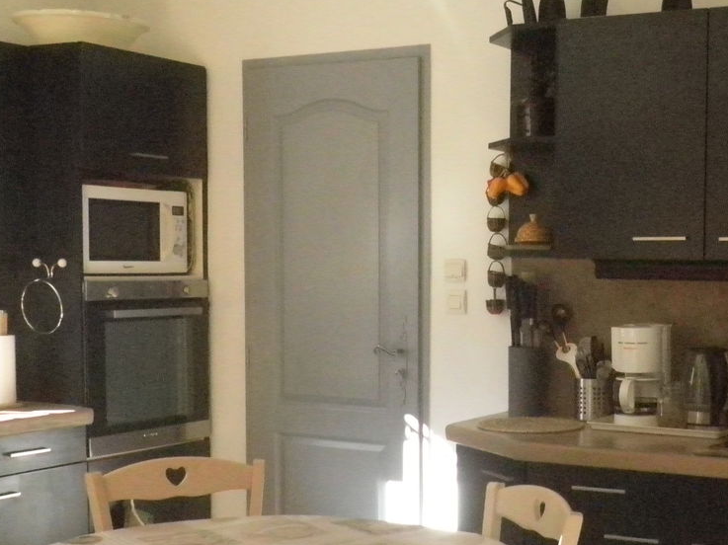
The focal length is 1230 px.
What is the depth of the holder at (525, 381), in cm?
398.4
